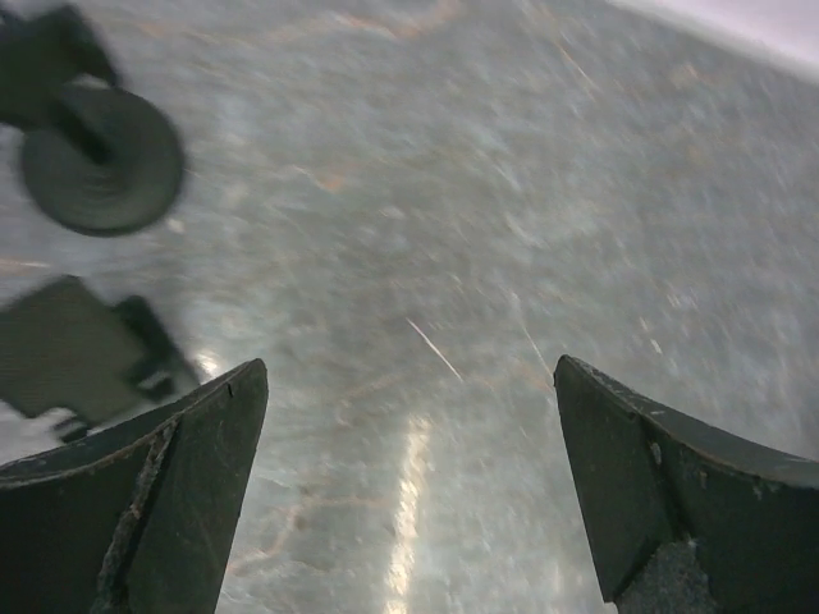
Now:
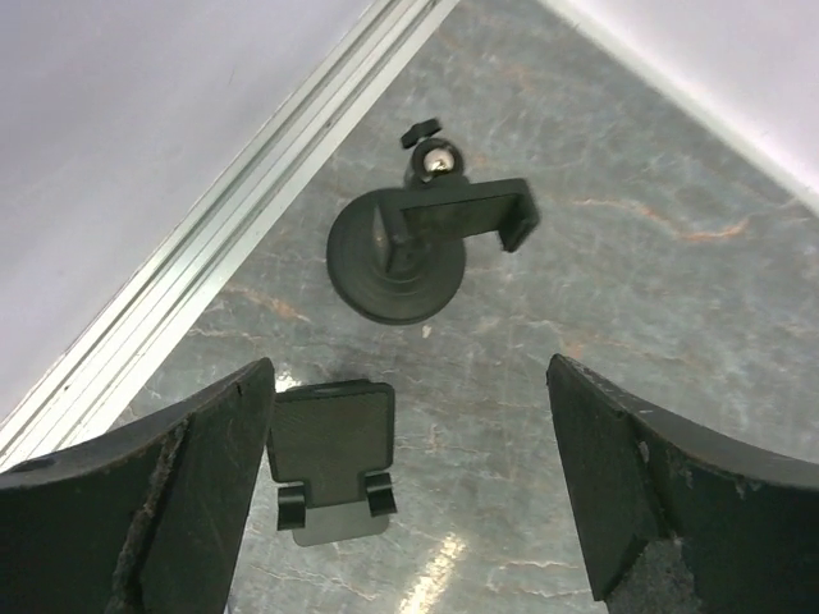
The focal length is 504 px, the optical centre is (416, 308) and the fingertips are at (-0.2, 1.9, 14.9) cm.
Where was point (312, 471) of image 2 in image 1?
[64, 393]
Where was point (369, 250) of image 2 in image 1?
[64, 166]
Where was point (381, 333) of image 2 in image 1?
[126, 245]
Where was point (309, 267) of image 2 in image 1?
[13, 212]
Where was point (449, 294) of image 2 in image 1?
[176, 178]
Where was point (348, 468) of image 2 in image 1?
[97, 374]
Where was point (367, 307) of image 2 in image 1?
[97, 225]
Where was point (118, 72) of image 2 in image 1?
out of view
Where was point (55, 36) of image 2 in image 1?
out of view
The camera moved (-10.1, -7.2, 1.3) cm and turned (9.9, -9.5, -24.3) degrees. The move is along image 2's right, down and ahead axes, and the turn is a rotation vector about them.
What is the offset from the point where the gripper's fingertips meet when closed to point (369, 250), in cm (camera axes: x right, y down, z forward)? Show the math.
Match in image 1: (64, 166)
Lens distortion: small
With the camera's turn undone = (64, 166) rotated by (-9.9, 9.5, 24.3) degrees = (246, 164)
Disparity in x = 246 - 369 = -123 px
Pixels from centre = 246 - 416 = -170 px
Depth = (focal length * move right - pixels from centre * move ahead) / disparity = (504 * (-10.1) - (-170) * 1.3) / (-123) = (-5090.4 - (-221)) / (-123) = -4869.4 / (-123) = 39.6 cm
Right of the camera = (x - centre x) * depth / focal length = (369 - 416) * 39.6 / 504 = -3.7 cm
Down from the camera = (y - centre y) * depth / focal length = (250 - 308) * 39.6 / 504 = -4.6 cm
From the fingertips = (right, down, depth) - fingertips = (-3.7, -4.6, 39.6) - (-0.2, 1.9, 14.9) = (-3.5, -6.5, 24.7) cm
Would closing now pinch that exact spot? no
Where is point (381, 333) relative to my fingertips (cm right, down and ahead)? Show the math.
Match in image 1: (126, 245)
Lens distortion: small
With the camera's turn undone = (126, 245) rotated by (-9.9, 9.5, 24.3) degrees = (260, 245)
Disparity in x = 260 - 381 = -121 px
Pixels from centre = 260 - 416 = -156 px
Depth = (focal length * move right - pixels from centre * move ahead) / disparity = (504 * (-10.1) - (-156) * 1.3) / (-121) = (-5090.4 - (-202.8)) / (-121) = -4887.6 / (-121) = 40.4 cm
Right of the camera = (x - centre x) * depth / focal length = (381 - 416) * 40.4 / 504 = -2.8 cm
Down from the camera = (y - centre y) * depth / focal length = (333 - 308) * 40.4 / 504 = 2.0 cm
From the fingertips = (right, down, depth) - fingertips = (-2.8, 2.0, 40.4) - (-0.2, 1.9, 14.9) = (-2.6, 0.1, 25.5) cm
Would closing now pinch that exact spot? no
